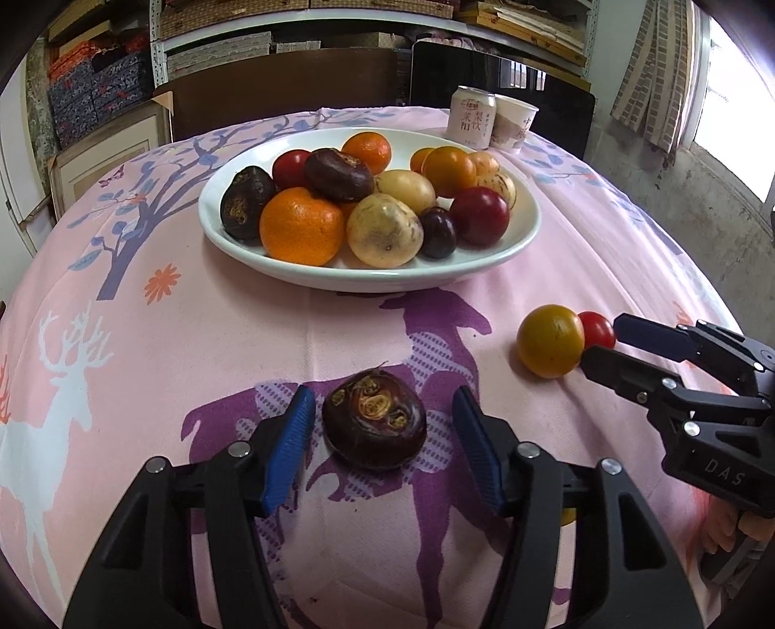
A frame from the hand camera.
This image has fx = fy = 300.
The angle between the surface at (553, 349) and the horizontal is 48 deg.
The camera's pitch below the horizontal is 51 deg.
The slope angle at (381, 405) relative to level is 3 deg.
